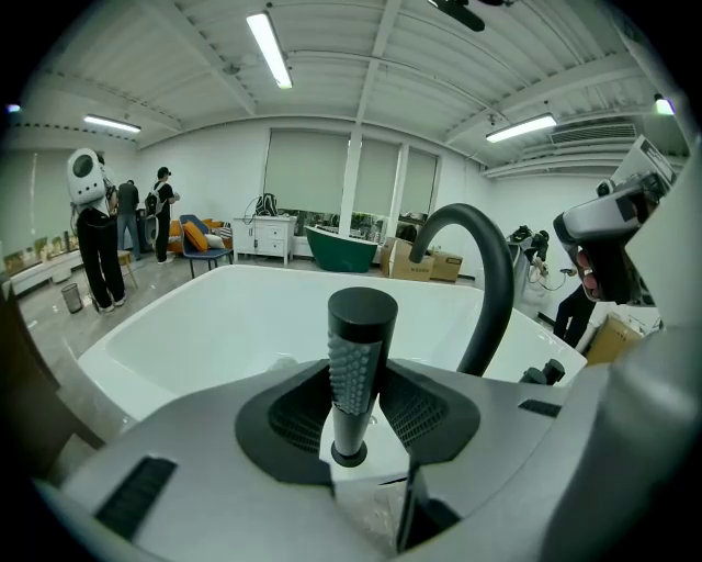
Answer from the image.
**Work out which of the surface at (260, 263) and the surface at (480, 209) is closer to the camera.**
The surface at (260, 263).

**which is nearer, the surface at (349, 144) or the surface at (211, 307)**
The surface at (211, 307).

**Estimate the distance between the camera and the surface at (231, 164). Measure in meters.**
About 2.3 m.

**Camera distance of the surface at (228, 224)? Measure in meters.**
About 2.6 m.

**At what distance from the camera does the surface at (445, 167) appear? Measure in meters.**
About 2.8 m.

